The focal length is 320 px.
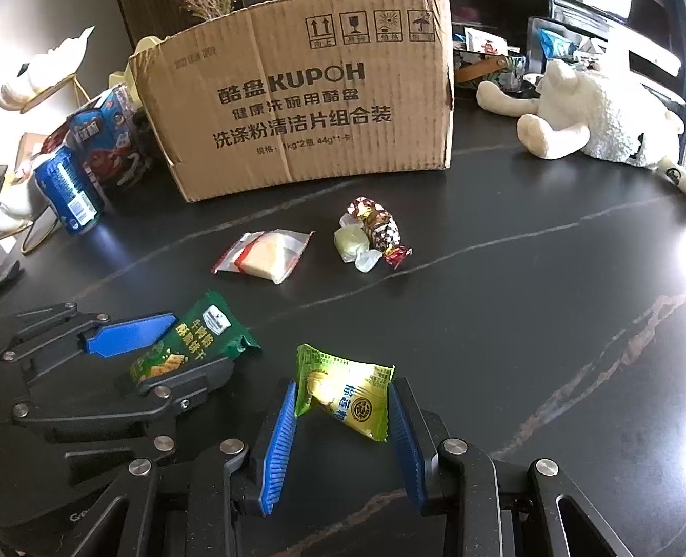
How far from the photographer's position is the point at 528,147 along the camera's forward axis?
0.252 metres

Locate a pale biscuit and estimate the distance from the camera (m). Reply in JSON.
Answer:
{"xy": [265, 253], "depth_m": 0.193}

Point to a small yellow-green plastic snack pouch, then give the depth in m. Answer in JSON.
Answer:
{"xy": [346, 394], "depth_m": 0.112}

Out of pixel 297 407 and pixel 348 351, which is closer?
pixel 297 407

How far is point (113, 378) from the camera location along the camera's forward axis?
0.519ft

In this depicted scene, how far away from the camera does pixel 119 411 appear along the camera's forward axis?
0.083 metres

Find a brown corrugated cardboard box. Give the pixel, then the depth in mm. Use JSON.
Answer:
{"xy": [307, 98], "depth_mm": 194}

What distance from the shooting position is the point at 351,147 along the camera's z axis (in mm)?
225

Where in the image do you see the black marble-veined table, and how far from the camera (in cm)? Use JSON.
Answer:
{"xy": [517, 307], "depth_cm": 15.5}

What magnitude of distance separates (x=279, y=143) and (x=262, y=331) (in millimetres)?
142

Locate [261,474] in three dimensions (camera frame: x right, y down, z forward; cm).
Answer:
(-2.0, 4.7, 6.4)

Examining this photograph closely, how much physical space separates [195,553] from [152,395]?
0.079 meters

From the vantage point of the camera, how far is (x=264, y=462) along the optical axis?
6.7 cm

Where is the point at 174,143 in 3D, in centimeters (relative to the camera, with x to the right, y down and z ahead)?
(-13.5, -11.1, 21.2)

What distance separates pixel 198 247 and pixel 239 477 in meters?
0.198

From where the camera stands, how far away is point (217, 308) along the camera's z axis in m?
0.165

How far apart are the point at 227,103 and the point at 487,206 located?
0.203 m

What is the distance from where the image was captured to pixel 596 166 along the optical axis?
0.245 m

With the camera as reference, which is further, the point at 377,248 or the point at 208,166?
the point at 208,166

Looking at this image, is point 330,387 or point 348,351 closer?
point 330,387

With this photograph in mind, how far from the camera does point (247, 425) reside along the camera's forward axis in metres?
0.133
